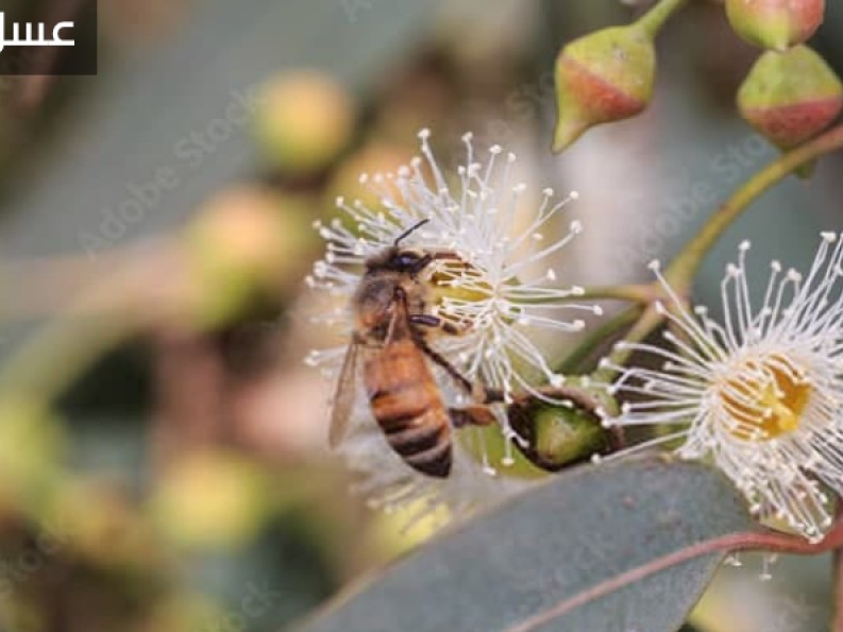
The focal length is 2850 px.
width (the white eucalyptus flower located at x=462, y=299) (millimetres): 16
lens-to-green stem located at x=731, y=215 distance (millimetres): 158
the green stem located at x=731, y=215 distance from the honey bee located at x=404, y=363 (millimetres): 21
